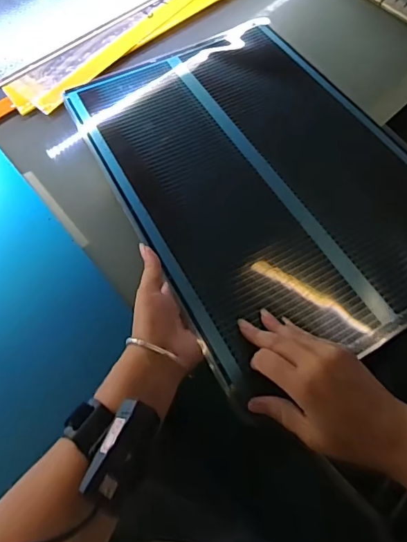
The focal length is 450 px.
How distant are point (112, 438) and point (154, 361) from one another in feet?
0.276

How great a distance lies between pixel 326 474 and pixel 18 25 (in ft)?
2.550

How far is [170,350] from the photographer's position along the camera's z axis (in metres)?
0.449

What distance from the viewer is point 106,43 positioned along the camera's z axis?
0.674 m

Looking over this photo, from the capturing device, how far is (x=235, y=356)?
500 millimetres

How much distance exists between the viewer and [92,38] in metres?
0.678

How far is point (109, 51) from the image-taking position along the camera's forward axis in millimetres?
671

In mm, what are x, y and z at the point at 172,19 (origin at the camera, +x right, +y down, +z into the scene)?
(-53, -443, 697)

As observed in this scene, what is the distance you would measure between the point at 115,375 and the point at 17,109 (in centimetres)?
44.3

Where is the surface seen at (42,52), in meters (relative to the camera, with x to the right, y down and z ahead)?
(-0.274, -0.370, 0.662)

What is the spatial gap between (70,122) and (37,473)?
45.2 centimetres

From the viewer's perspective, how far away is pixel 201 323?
50.8cm

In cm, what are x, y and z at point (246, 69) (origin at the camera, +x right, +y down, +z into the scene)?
(7.3, -34.4, 70.6)

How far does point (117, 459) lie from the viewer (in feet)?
1.195

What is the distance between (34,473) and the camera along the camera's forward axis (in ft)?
1.267

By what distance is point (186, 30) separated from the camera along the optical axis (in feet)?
2.316
